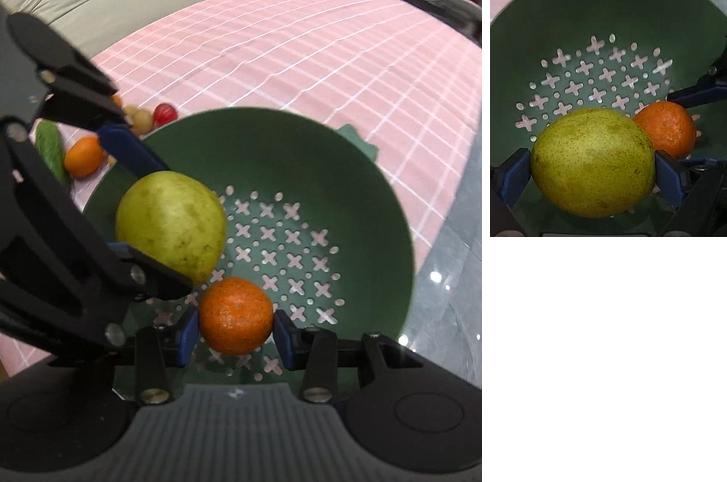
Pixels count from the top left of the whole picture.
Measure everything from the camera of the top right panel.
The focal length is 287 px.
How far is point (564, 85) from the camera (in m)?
0.218
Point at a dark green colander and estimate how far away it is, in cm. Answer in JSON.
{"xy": [501, 61], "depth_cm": 17.6}
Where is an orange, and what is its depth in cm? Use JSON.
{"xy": [667, 128], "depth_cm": 17.3}
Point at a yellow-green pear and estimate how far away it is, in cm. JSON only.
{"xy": [593, 162], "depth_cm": 11.9}
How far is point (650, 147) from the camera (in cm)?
13.3
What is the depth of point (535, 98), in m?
0.205
